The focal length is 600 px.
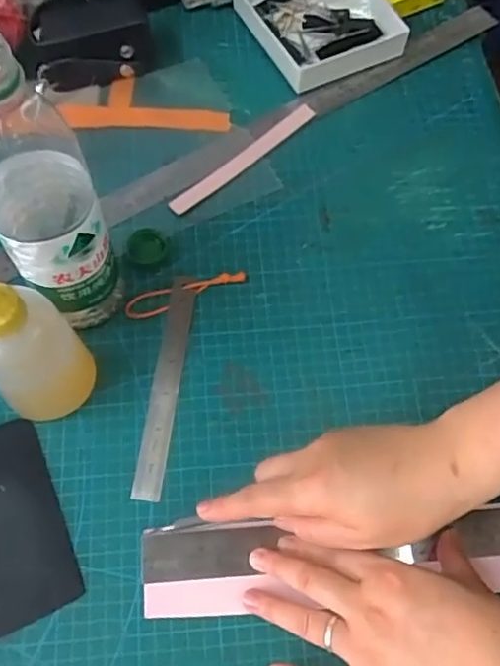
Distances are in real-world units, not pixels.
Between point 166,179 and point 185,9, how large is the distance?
205mm

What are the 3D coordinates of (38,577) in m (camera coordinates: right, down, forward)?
(-0.133, 0.156, 0.374)

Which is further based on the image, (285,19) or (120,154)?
(285,19)

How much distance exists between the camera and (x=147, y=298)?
1.508ft

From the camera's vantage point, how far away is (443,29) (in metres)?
0.596

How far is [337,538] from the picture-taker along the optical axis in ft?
1.077

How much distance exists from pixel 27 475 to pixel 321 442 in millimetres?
204

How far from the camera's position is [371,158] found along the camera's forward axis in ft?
1.715

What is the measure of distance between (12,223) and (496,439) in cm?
31.9

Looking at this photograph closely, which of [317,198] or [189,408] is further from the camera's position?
[317,198]

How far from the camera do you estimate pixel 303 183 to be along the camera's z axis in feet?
1.685

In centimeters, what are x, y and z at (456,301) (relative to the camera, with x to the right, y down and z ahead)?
(15.8, -2.3, 46.3)

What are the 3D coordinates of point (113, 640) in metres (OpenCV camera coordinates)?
(-0.083, 0.190, 0.362)

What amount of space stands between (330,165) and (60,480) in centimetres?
33.4

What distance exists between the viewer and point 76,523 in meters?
0.390

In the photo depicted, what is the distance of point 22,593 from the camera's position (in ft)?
1.214

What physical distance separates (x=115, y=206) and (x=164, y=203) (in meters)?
0.041

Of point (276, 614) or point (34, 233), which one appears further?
point (34, 233)

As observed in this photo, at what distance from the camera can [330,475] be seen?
316 mm

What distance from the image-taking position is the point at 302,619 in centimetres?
33.6

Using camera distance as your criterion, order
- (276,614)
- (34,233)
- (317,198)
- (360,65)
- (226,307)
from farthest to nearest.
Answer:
(360,65) → (317,198) → (226,307) → (34,233) → (276,614)

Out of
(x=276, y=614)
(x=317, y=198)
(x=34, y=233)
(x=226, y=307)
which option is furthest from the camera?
(x=317, y=198)

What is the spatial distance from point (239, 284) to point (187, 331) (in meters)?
0.056
